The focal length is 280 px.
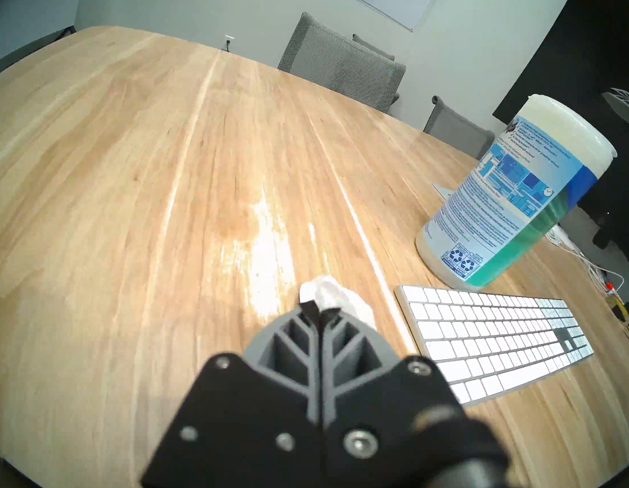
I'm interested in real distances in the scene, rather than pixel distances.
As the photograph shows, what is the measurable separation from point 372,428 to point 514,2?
2381 millimetres

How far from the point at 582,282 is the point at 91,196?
1.03 meters

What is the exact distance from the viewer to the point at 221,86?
461 mm

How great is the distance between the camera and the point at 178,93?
0.38 m

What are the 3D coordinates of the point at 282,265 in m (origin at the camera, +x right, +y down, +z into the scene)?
(-0.026, 0.018, 0.228)

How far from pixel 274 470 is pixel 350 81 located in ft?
3.91

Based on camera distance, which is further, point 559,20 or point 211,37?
point 211,37

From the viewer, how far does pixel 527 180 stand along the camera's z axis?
0.23m

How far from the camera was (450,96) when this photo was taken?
1802 mm

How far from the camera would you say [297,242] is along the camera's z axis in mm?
256

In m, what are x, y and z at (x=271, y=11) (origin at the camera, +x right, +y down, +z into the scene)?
(-0.354, -1.869, 1.952)

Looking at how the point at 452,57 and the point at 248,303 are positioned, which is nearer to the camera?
the point at 248,303

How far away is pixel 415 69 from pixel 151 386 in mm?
2757

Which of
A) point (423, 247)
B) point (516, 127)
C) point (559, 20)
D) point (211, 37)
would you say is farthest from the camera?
point (211, 37)

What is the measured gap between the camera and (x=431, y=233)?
319 millimetres

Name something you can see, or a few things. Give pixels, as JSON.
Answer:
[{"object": "wipe", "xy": [326, 294]}]

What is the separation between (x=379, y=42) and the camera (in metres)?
2.27

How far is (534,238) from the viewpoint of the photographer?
253 millimetres
